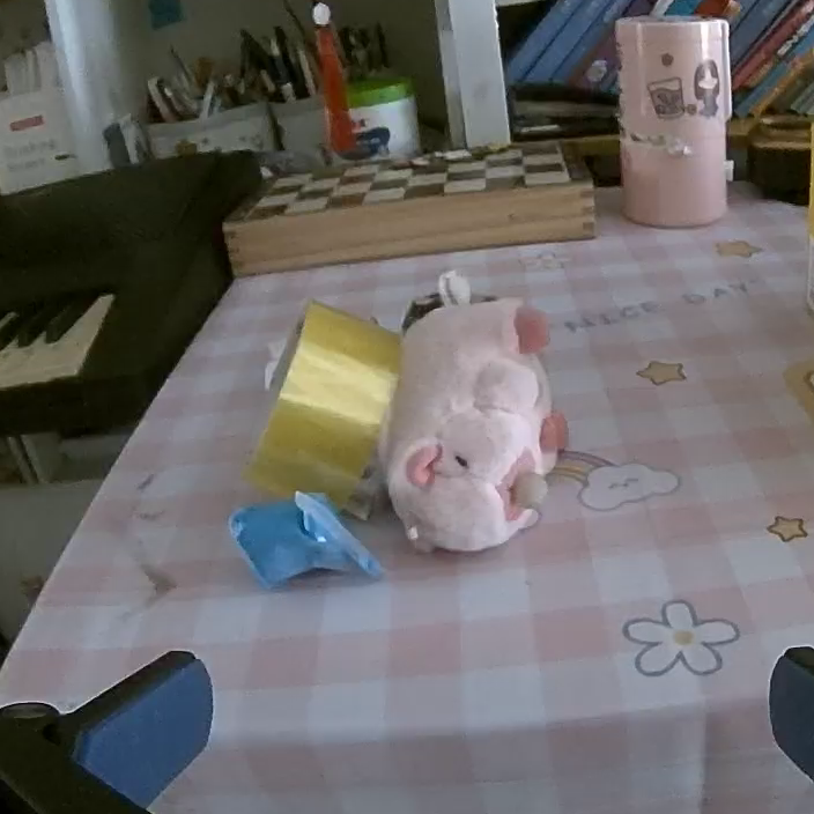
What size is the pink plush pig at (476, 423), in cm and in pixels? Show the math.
True size ~ 10.3 cm
Endpoints: (449, 548), (504, 300)
Size in the image = sqrt((504 - 449)**2 + (548 - 300)**2) = 254 px
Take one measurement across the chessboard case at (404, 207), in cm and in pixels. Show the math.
True size ~ 28.2 cm
Endpoints: (223, 227), (592, 187)
Size in the image = sqrt((592 - 223)**2 + (227 - 187)**2) = 371 px
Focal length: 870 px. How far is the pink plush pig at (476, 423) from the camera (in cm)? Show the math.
Distance from the camera = focal length * true size / size in the image = 870 * 10.3 / 254 = 35.3 cm
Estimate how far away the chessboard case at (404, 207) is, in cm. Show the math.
Distance from the camera = focal length * true size / size in the image = 870 * 28.2 / 371 = 66.1 cm
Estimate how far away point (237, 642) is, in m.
0.311
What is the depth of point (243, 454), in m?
0.424
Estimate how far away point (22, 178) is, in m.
0.826
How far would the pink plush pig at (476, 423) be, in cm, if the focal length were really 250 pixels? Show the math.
Distance from the camera = focal length * true size / size in the image = 250 * 10.3 / 254 = 10.1 cm
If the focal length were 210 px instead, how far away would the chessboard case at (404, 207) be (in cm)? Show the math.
Distance from the camera = focal length * true size / size in the image = 210 * 28.2 / 371 = 16.0 cm
